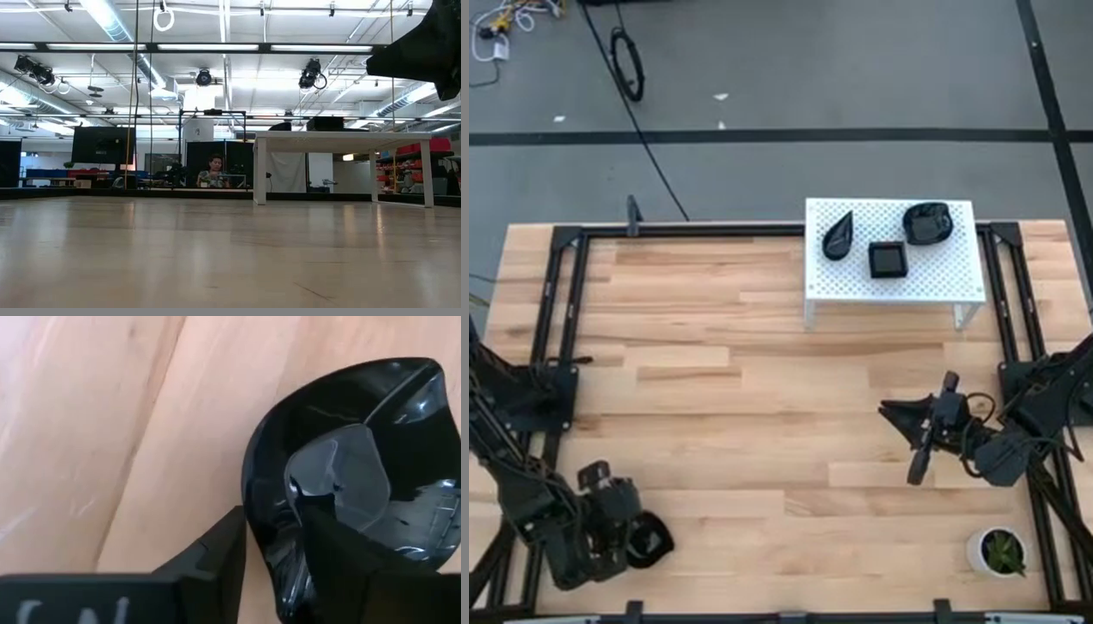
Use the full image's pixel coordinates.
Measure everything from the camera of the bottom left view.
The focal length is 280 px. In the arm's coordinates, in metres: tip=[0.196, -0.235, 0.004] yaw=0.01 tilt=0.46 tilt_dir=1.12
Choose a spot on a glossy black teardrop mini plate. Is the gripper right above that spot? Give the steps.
Glossy black teardrop mini plate: pixel (369, 468)
Going straight down, the gripper lands at: (276, 520)
Gap right in the picture ≈ 0.031 m
Gap up in the picture ≈ 0.020 m
Picture right, in the arm's axes = (cos(yaw), sin(yaw)) = (cos(0.01), sin(0.01)) = (1.000, 0.010)
Picture up, in the arm's axes = (-sin(yaw), cos(yaw)) = (-0.010, 1.000)
Move = gap right × picture right + gap up × picture up = 0.031 × (1.000, 0.010) + 0.020 × (-0.010, 1.000) = (0.031, 0.020) m
Target = tip + move = (0.196, -0.235) + (0.031, 0.020) = (0.227, -0.215) m
Length of the move = √(0.031² + 0.020²) = 0.037 m
Lined up (within 0.02 m)? 0.037 ≥ 0.02, so no
